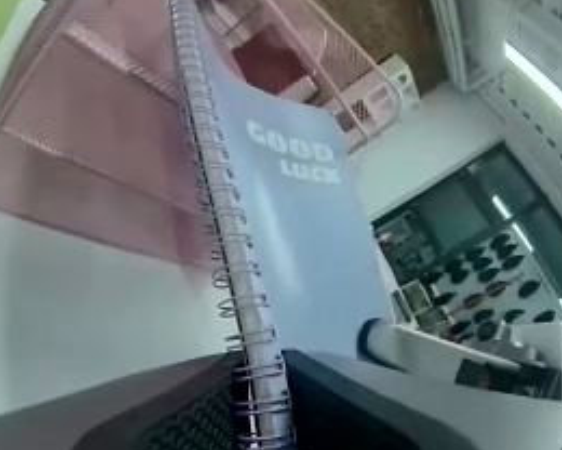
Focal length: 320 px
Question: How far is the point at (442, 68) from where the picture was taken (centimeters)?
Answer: 384 centimeters

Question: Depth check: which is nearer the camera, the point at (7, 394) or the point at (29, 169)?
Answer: The point at (7, 394)

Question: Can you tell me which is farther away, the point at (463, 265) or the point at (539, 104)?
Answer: The point at (463, 265)

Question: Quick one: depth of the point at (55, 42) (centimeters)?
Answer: 12 centimeters

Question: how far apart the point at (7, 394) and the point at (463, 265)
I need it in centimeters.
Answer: 439 centimeters

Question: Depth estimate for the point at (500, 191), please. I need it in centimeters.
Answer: 372 centimeters

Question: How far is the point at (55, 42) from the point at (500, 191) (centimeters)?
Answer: 461 centimeters

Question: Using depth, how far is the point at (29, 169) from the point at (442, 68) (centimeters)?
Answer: 478 centimeters

